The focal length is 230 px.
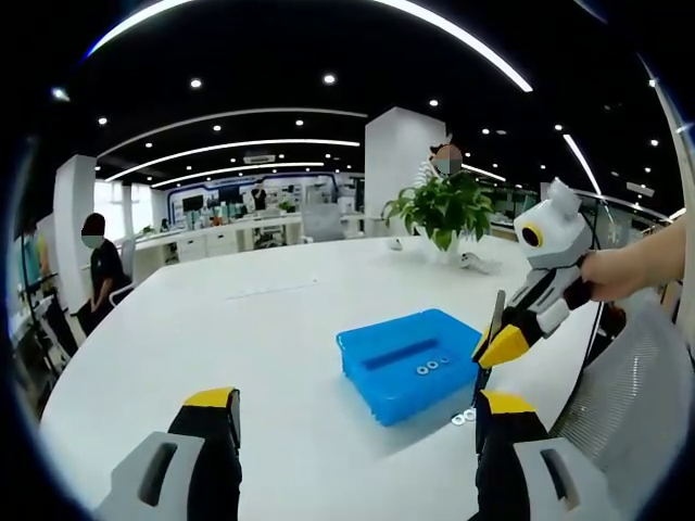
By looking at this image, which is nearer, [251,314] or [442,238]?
[251,314]

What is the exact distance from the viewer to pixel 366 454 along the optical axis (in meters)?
0.168

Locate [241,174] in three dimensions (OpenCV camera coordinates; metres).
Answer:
(-2.672, -2.437, 4.259)

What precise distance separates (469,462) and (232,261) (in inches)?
38.39

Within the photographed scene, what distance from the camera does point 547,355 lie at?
10.66 inches

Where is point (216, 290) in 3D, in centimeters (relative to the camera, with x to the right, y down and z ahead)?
(-39.6, 2.3, 54.5)

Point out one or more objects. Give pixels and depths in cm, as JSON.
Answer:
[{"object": "potted plant", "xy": [440, 212], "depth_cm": 66.1}]

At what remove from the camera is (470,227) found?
667 mm

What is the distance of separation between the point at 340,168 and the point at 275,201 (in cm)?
160.8

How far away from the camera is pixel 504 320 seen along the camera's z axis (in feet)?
0.648

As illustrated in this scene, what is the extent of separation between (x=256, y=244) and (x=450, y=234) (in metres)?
4.258

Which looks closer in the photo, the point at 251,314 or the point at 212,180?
the point at 251,314

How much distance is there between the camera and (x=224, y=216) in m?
4.189

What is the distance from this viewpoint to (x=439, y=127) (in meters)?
2.706

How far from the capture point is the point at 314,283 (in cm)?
59.6

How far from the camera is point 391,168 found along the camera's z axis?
2844 millimetres

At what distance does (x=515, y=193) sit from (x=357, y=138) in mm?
3572
